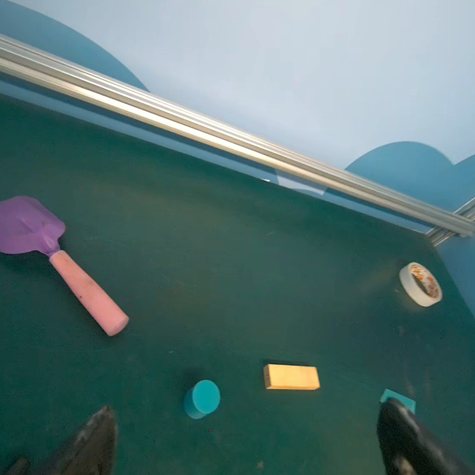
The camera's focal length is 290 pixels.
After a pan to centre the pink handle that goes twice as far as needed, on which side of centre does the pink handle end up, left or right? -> Right
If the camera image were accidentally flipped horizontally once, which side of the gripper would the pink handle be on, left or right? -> Right
